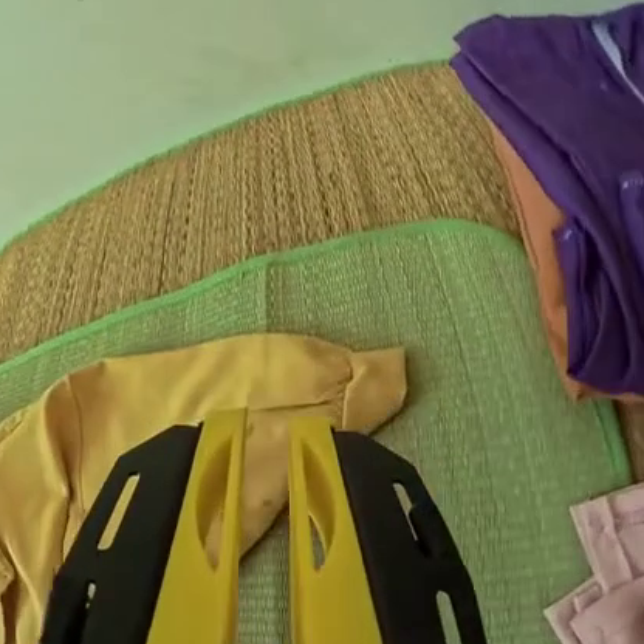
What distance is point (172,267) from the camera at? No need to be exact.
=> 43 cm
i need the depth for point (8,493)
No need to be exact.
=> 33 cm
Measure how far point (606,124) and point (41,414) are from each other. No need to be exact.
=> 50 cm
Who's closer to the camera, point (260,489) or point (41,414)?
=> point (260,489)
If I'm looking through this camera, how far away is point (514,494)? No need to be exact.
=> 22 cm
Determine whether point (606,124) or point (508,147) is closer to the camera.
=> point (606,124)
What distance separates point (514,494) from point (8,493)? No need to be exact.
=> 43 cm
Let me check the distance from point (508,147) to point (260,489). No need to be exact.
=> 30 cm
